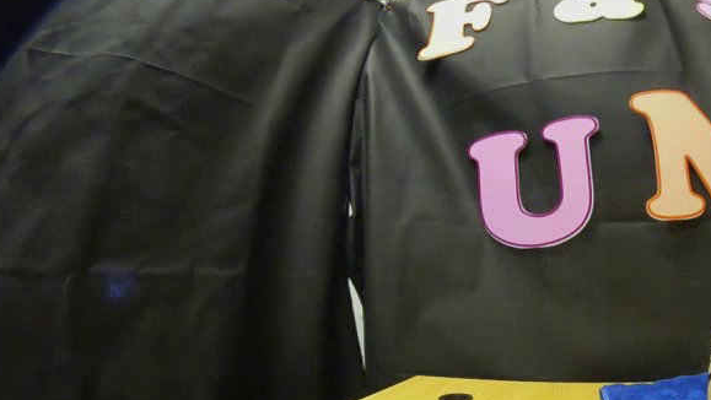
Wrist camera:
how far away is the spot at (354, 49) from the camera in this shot Looks like 44.5 inches.
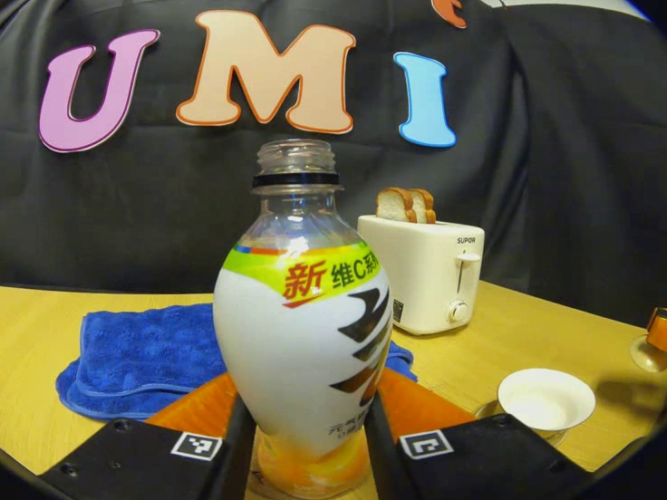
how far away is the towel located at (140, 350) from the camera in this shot Looks like 8.5 inches.
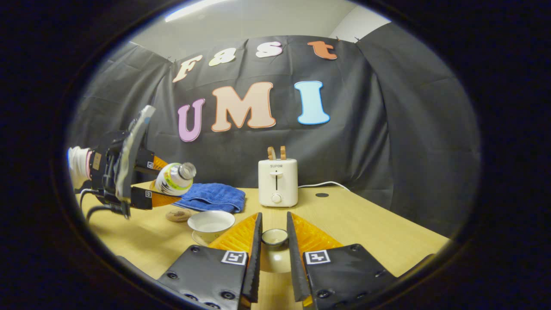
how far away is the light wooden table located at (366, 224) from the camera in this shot Looks like 10.5 inches.
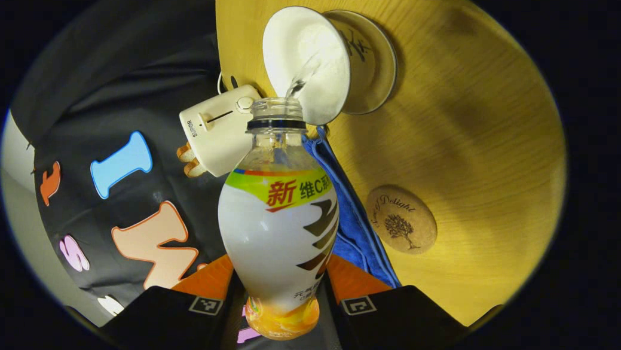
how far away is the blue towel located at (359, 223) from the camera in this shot Looks like 9.4 inches.
